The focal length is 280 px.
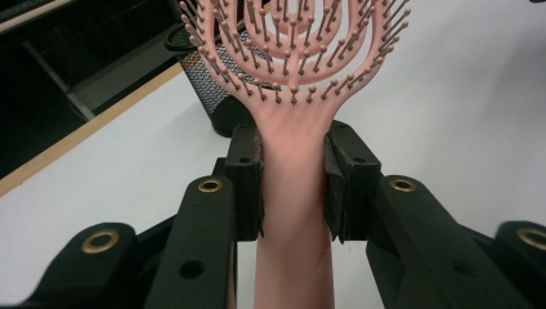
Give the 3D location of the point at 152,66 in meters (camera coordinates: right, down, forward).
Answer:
(-0.717, -0.526, 1.656)

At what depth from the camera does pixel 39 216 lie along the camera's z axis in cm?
27.7

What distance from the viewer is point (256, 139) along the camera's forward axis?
96 millimetres

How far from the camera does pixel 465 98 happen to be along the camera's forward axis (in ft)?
0.77

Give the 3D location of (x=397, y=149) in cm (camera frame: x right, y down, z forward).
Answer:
(9.6, -0.4, 21.6)

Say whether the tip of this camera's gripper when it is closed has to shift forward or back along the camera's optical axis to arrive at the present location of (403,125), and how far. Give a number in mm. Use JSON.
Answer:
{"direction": "forward", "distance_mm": 121}

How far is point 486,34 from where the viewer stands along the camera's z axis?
0.29 metres

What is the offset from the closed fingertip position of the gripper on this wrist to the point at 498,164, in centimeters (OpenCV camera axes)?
(14.1, 0.4, 7.4)

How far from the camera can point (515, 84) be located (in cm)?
23.2

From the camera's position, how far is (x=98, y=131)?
0.37m

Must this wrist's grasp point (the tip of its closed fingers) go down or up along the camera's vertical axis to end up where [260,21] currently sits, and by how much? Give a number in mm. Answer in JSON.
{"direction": "up", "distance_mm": 47}

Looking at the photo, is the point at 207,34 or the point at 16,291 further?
the point at 16,291

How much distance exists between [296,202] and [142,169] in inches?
9.48

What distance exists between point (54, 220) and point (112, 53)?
5.138 feet

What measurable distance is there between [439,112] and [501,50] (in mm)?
111

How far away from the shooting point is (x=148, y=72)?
165.9cm

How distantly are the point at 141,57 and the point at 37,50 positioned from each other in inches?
18.33

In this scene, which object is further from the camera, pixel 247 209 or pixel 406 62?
pixel 406 62

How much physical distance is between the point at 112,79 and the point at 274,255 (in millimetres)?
1755

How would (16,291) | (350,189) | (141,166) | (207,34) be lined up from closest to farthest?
(350,189) < (207,34) < (16,291) < (141,166)

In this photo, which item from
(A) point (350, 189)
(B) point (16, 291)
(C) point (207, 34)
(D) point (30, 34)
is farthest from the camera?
(D) point (30, 34)

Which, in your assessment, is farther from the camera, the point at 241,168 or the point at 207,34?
the point at 207,34

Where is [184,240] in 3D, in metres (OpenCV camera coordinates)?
(-0.018, 0.017, 0.056)

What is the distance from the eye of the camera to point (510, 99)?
0.728 ft

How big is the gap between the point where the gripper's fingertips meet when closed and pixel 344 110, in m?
0.17

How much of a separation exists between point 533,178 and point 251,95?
0.618 feet

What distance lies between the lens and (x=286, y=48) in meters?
0.09
